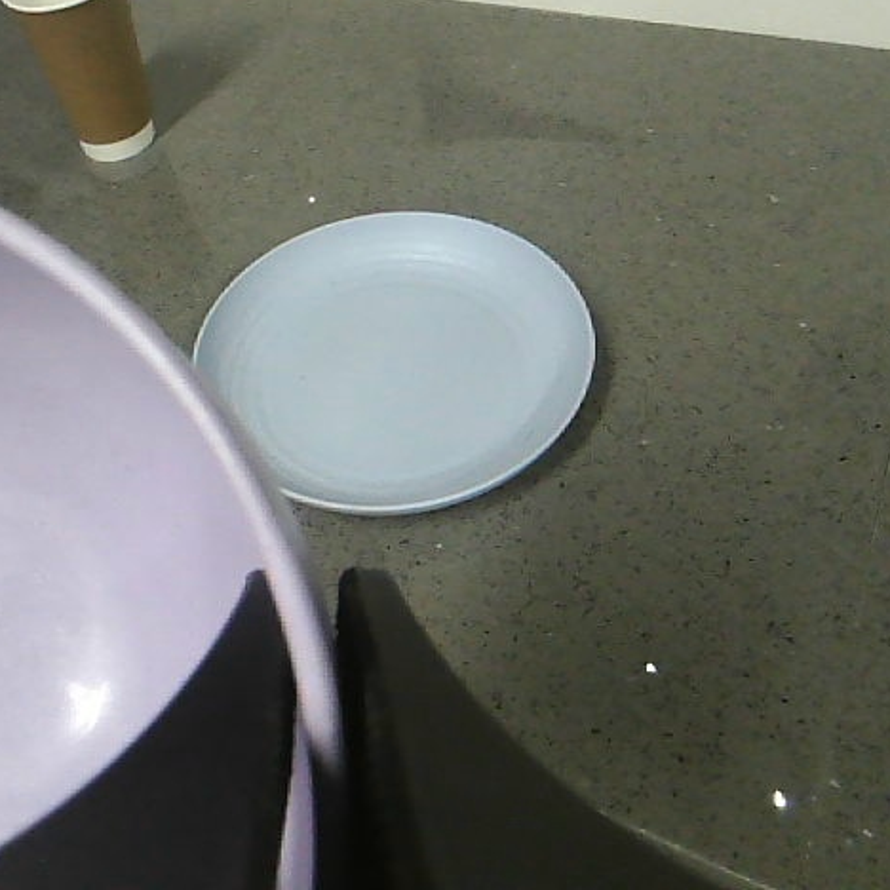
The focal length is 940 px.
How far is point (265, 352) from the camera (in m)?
0.55
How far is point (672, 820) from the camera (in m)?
0.37
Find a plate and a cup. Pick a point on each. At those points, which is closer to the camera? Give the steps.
Plate: at (402, 356), depth ≈ 53.3 cm
Cup: at (77, 19), depth ≈ 61.8 cm
Depths: 53.3 < 61.8
Closer to the camera: plate
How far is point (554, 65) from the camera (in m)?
0.71
